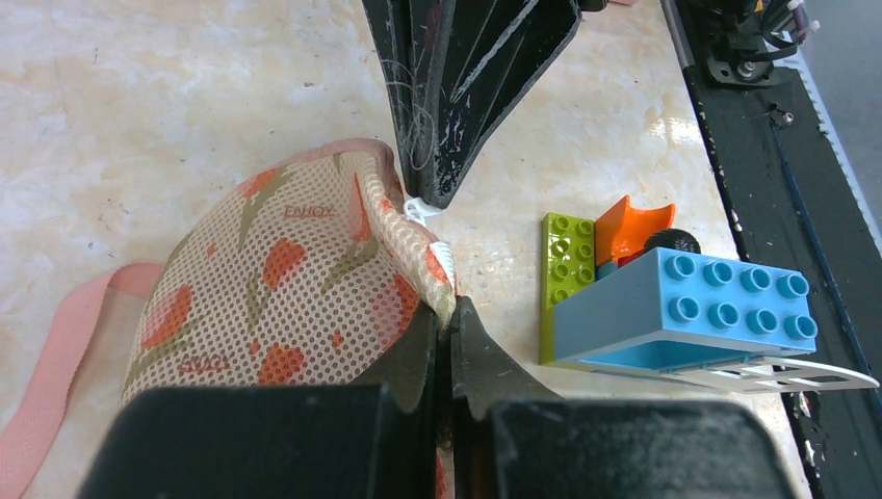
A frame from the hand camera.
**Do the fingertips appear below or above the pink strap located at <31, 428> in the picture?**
above

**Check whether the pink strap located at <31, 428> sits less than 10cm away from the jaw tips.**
nope

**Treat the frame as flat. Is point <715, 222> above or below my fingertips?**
above

